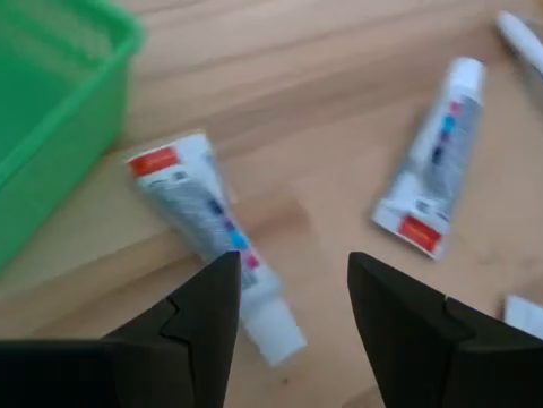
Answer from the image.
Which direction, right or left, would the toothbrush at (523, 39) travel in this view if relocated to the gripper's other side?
left
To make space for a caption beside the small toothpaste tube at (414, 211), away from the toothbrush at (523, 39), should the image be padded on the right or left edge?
left
